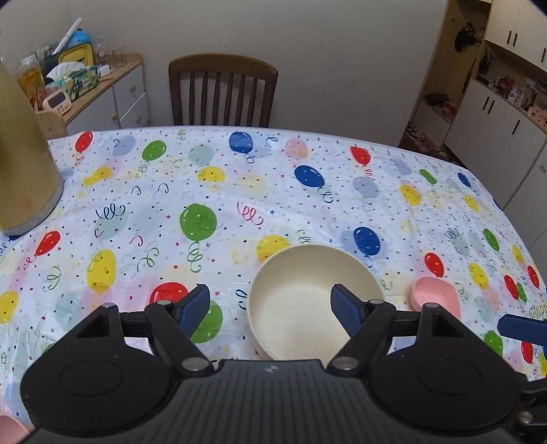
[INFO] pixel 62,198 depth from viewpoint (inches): 11.3
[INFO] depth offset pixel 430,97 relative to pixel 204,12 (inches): 60.0
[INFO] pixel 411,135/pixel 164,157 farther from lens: pixel 411,135
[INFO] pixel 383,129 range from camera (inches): 45.8
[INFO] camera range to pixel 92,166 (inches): 13.3
